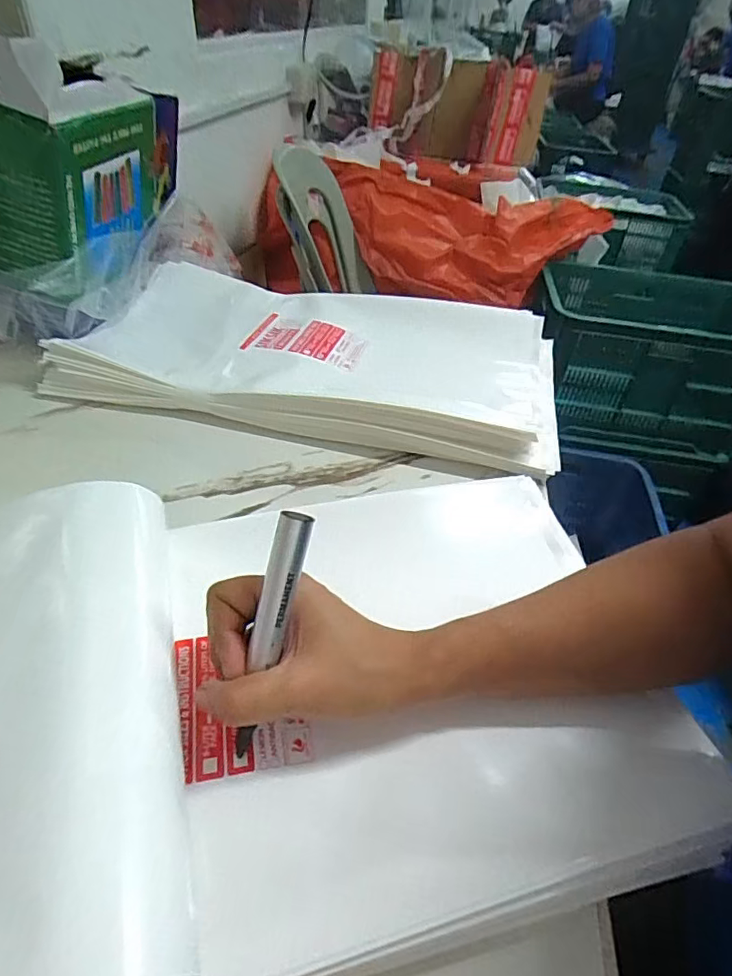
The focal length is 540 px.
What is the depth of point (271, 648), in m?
0.256
